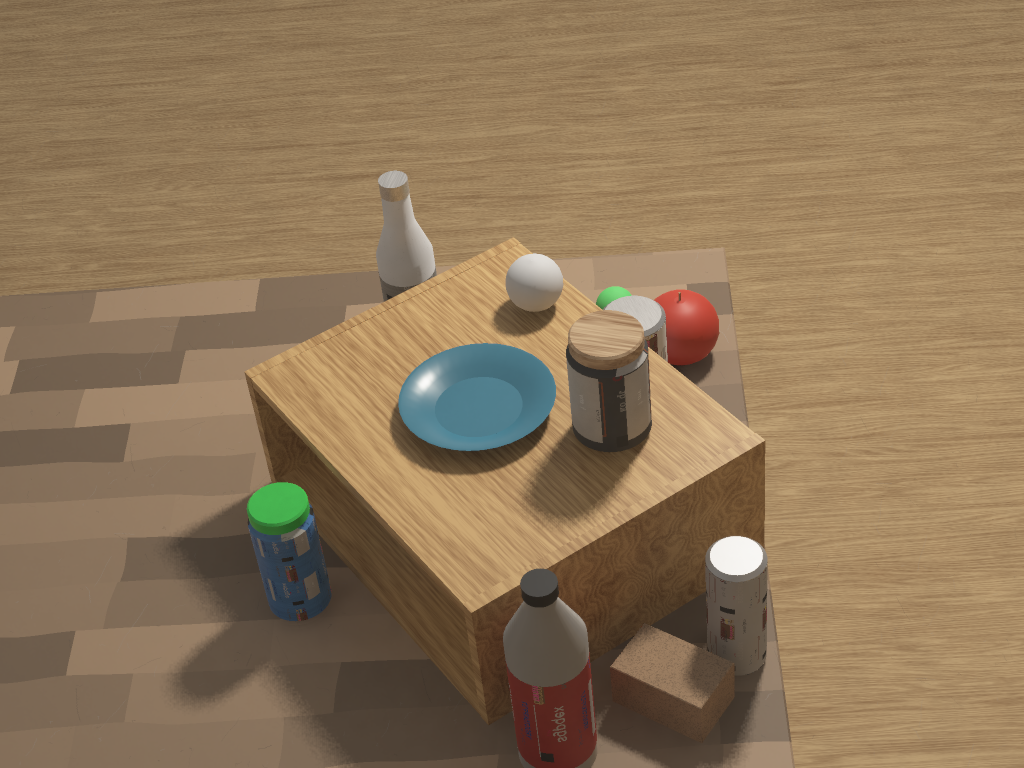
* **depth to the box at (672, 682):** 1.59 m.
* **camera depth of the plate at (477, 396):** 1.72 m.
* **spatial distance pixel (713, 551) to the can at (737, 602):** 0.05 m.
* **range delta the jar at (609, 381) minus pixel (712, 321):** -0.33 m.
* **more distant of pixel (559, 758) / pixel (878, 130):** Pixel (878, 130).
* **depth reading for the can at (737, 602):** 1.58 m.
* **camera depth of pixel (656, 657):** 1.61 m.
